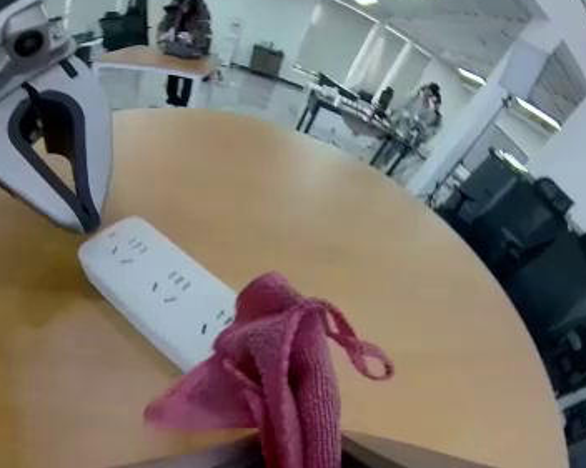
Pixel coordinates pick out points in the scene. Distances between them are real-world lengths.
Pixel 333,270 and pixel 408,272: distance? Roughly 132 millimetres in a straight line.
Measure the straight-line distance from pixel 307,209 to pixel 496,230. Looks like 1978 millimetres.
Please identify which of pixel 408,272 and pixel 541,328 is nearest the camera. It's pixel 408,272.
